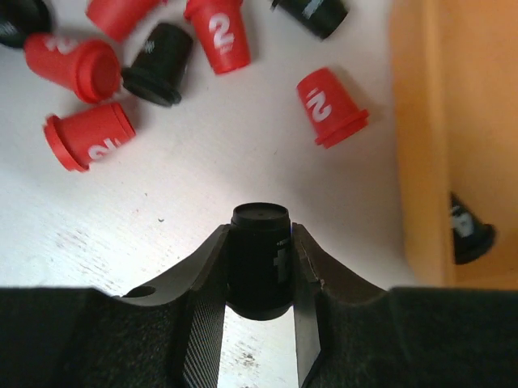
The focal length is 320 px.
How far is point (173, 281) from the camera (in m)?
0.08
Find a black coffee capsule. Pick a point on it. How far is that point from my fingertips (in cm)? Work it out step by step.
Where the fingertips would meet: at (249, 234), depth ≈ 14.9 cm
Black coffee capsule: at (154, 78), depth ≈ 17.2 cm
Ahead = object depth - fingertip depth = 17.2 - 14.9 = 2.3 cm
Right of the fingertips ≈ -5.3 cm
Down from the fingertips ≈ -8.2 cm
Distance = √(ahead² + right² + down²) = √(2.3² + (-5.3)² + (-8.2)²) = 10.0 cm
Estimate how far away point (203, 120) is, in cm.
20.8
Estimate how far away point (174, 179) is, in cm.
21.1
